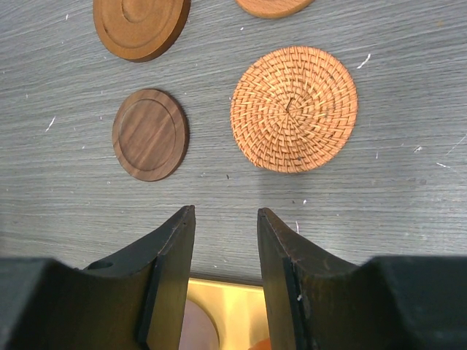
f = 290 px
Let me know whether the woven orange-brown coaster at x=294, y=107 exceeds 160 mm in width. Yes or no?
no
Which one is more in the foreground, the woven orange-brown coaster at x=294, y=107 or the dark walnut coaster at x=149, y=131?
the woven orange-brown coaster
